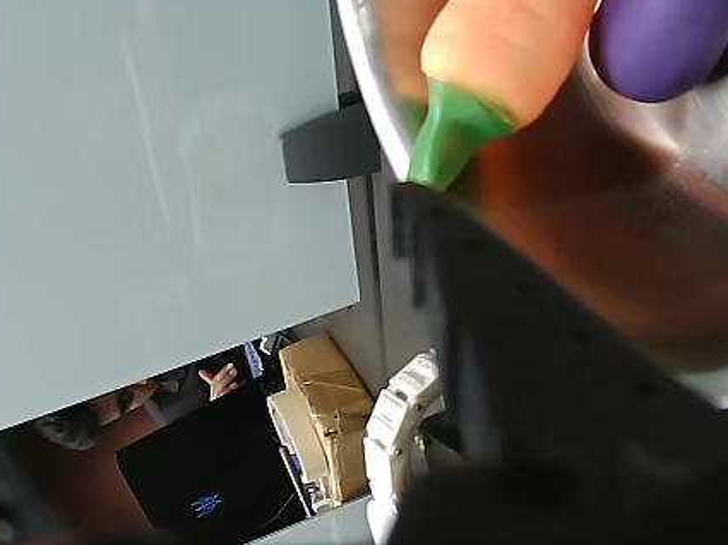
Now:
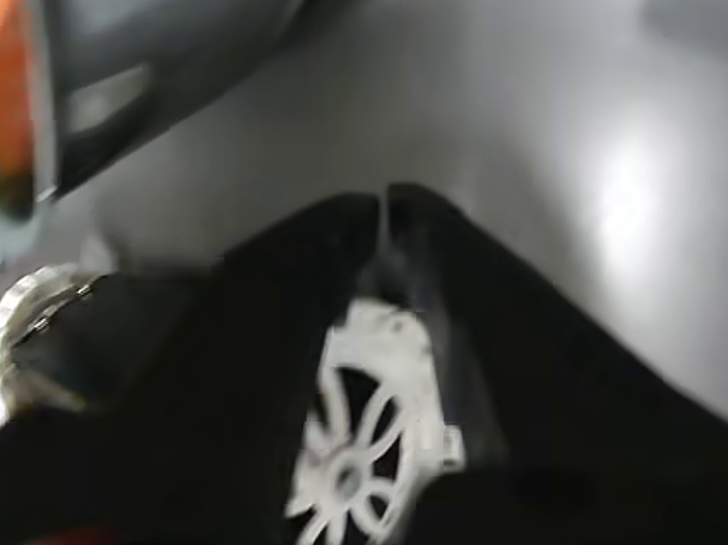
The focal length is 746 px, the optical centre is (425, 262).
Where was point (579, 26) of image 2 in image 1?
out of view
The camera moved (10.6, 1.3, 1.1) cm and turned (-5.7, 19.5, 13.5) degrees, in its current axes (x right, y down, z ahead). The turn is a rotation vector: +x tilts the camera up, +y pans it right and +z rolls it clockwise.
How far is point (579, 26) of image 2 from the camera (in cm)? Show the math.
Match in image 1: out of view, so can't triangulate
Depth by eye ≈ 16.6 cm
